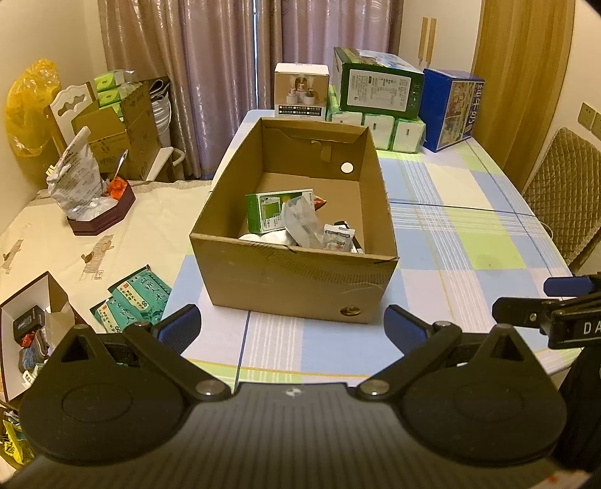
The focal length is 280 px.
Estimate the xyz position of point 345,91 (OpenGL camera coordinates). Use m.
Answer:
(0.125, 0.349, -0.596)

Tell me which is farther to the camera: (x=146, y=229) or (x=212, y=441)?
(x=146, y=229)

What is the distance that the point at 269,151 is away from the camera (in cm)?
56.0

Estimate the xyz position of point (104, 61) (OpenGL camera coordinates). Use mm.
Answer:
(-1275, 1198, -1286)

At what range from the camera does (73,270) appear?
73.5 cm

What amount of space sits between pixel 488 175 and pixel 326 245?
1.988ft

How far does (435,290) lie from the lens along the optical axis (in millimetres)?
390

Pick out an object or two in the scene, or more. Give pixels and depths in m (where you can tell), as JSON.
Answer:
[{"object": "green-and-white small carton", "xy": [276, 211], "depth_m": 0.409}, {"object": "crumpled clear plastic bag", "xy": [301, 224]}, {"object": "small white sachet", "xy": [338, 238], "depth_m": 0.379}, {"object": "open brown cardboard box", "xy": [297, 286], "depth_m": 0.308}]

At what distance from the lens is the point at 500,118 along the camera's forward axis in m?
0.785

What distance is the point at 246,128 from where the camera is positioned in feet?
2.487

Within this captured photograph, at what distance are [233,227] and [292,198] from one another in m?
0.101

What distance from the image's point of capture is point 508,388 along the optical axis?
46 mm

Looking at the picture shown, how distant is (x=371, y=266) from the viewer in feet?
0.887

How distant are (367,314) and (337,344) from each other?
54 millimetres

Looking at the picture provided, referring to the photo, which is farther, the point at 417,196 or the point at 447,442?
the point at 417,196

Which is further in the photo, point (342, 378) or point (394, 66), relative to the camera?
point (394, 66)

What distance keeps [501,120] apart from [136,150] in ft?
5.030

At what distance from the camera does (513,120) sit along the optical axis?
2.561 ft
